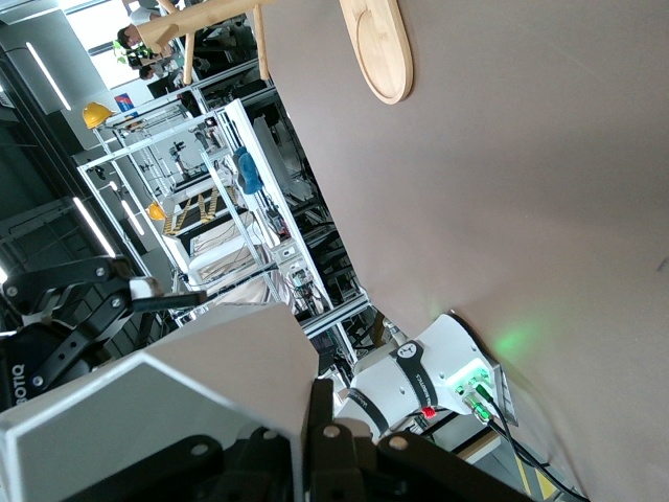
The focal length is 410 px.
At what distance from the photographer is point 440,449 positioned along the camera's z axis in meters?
0.108

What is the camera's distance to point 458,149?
1.753 ft

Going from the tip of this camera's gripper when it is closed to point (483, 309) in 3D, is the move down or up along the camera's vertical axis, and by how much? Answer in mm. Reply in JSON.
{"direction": "down", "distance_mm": 37}

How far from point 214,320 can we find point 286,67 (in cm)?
103.3

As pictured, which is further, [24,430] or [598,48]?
[598,48]

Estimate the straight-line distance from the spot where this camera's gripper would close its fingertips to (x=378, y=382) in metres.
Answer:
0.650

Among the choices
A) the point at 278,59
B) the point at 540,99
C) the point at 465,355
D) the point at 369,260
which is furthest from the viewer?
the point at 369,260

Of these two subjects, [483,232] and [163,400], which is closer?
[163,400]

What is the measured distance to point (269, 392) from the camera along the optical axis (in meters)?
0.134

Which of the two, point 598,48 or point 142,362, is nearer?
point 142,362

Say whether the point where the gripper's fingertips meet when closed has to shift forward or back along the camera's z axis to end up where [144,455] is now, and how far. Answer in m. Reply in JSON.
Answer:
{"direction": "back", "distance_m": 0.020}

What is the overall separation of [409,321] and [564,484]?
518 millimetres

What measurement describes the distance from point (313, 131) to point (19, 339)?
968 mm

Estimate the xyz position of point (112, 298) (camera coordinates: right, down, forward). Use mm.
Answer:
(-142, 29, 255)

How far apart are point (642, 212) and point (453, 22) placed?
26.8 cm

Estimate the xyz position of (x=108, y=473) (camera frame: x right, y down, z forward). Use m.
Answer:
(-0.077, 0.074, 0.135)

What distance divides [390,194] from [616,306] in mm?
486

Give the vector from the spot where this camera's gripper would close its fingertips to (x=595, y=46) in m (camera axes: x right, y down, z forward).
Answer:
(0.209, -0.218, 0.143)

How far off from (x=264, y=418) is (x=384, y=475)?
0.039 m

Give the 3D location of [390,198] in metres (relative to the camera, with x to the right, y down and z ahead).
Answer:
(0.110, -0.113, 0.841)

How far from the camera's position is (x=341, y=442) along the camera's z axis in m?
0.112

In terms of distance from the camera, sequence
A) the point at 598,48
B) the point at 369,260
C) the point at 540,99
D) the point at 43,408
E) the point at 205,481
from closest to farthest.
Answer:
the point at 205,481 < the point at 43,408 < the point at 598,48 < the point at 540,99 < the point at 369,260

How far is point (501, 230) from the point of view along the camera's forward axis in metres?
0.535

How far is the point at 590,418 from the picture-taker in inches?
21.80

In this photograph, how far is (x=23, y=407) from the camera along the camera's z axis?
0.136 metres

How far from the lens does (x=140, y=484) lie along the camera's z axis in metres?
0.094

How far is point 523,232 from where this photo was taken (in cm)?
49.6
